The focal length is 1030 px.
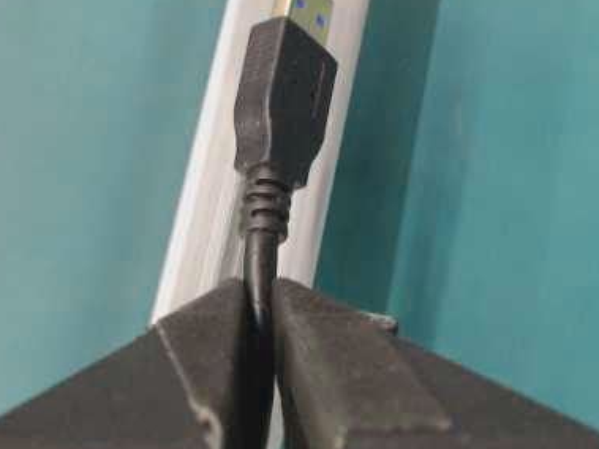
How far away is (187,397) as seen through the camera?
0.09 metres

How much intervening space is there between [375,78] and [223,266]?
0.237 feet

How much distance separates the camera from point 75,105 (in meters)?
0.23

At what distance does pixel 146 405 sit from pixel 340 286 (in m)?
0.15

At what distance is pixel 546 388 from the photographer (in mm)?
233

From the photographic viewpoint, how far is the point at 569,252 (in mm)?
244

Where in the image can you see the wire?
[258,253]

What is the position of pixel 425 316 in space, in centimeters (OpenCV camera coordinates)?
(2.8, 2.1, 23.2)

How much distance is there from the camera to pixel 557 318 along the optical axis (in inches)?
9.38

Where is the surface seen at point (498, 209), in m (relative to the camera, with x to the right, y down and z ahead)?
(0.046, -0.003, 0.244)

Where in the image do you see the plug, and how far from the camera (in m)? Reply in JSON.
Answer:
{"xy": [285, 97], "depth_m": 0.163}

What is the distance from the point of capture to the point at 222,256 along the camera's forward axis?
0.20 meters

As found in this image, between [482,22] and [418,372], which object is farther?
[482,22]

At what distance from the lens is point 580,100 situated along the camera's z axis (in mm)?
257

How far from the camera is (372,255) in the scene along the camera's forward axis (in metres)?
0.23

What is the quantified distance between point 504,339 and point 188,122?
87 millimetres

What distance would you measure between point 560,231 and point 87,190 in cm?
11.0

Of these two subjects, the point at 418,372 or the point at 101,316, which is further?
the point at 101,316
